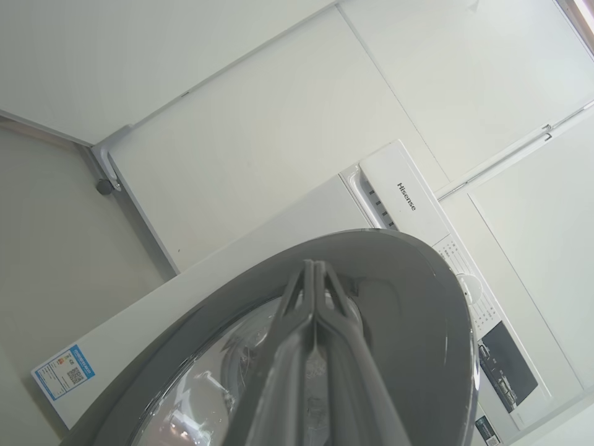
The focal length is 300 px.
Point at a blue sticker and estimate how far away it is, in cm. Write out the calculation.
Position in the image: (64, 371)
Edge pixels: (54, 357), (74, 388)
Apparent size = √((74 − 54)² + (388 − 357)²) = 37 px
Real size ≈ 6.1 cm
Depth = focal length × real size / apparent size = 300 × 6.1 / 37 = 49.5 cm
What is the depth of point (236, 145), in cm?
96.8
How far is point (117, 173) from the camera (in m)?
1.003
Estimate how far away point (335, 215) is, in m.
0.441
